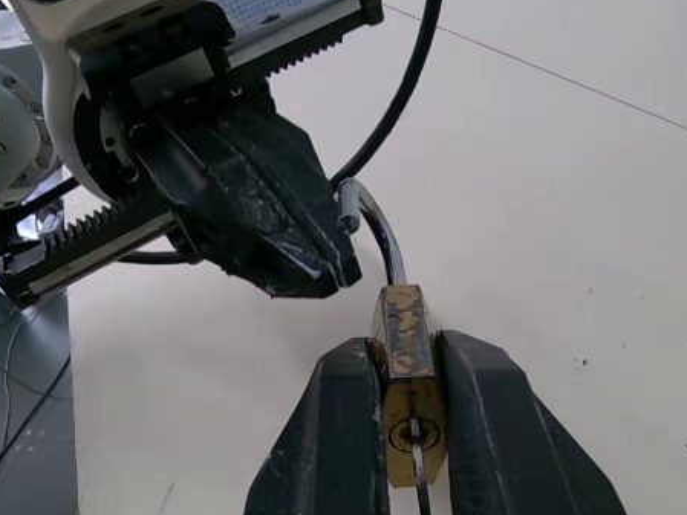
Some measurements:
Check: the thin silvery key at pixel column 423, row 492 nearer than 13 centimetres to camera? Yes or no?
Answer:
yes
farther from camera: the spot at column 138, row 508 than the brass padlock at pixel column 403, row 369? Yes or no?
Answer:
yes
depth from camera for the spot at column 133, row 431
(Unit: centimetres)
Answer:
30.1 centimetres or so.
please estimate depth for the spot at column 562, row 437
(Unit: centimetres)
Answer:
It's about 6.8 centimetres away.
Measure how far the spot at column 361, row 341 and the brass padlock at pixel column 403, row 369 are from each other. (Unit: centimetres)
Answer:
Estimated: 0.9 centimetres.
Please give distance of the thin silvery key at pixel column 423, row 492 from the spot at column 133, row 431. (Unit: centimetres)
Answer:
I get 24.5 centimetres.
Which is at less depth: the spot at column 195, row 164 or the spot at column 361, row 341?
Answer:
The spot at column 361, row 341 is in front.
